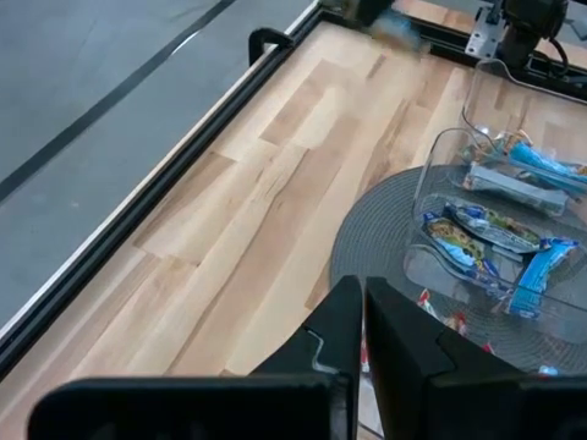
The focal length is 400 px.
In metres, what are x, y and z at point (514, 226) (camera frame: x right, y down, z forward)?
(0.272, 0.008, 0.466)

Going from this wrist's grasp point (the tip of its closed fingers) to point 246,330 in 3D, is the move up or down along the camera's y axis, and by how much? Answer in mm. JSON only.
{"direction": "down", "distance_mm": 98}

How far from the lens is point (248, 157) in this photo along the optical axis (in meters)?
0.567

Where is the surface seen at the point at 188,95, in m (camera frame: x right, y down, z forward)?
(-0.487, -0.583, 1.909)

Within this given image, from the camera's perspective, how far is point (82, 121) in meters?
1.814

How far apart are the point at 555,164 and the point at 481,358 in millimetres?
558

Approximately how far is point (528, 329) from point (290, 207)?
0.315 m

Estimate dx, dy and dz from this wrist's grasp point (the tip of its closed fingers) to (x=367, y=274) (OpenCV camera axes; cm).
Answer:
(6.9, 4.4, 35.4)

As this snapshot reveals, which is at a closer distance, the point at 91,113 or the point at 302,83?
the point at 302,83

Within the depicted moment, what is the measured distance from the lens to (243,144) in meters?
0.581

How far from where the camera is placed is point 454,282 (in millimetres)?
451

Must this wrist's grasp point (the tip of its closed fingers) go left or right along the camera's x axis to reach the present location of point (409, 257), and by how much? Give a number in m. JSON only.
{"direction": "right", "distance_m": 0.122}

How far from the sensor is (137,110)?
6.082 feet

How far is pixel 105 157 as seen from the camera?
5.575 feet

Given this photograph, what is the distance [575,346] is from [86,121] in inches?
76.59

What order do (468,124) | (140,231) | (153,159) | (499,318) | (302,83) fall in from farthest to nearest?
(153,159), (302,83), (468,124), (140,231), (499,318)

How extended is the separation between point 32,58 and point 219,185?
81.21 inches

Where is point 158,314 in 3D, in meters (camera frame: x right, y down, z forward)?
(-0.145, 0.102, 0.439)

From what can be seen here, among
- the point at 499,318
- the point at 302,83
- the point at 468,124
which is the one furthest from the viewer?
the point at 302,83

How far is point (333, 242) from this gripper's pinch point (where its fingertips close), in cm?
38.2

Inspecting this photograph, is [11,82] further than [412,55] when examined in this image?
Yes

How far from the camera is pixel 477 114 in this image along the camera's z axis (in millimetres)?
623

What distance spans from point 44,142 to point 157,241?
1570 mm

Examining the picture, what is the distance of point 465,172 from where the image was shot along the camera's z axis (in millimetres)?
540

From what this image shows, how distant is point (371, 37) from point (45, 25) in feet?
7.162

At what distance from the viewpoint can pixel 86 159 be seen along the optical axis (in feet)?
5.549

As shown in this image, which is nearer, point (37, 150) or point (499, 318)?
point (499, 318)
